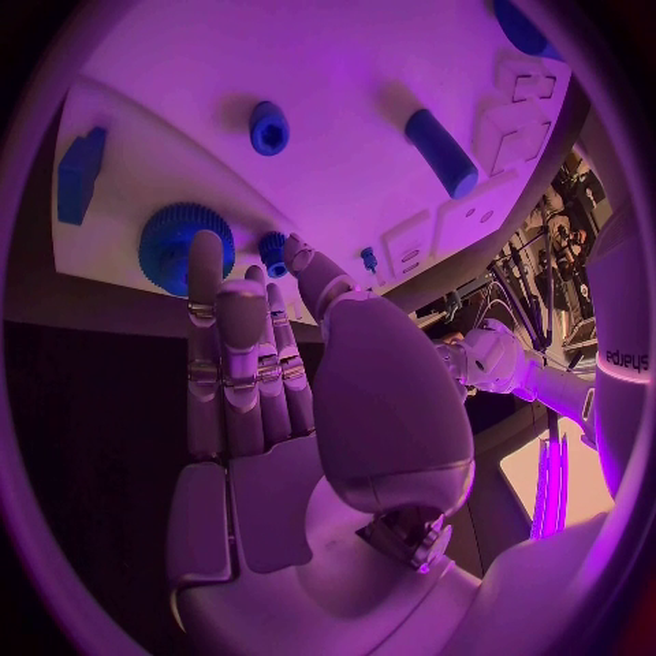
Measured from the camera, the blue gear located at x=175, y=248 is 8.1 centimetres away.
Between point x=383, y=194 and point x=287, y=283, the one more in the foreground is point x=383, y=194.
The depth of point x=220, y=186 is 7.7 centimetres.
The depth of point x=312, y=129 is 6.7 centimetres.
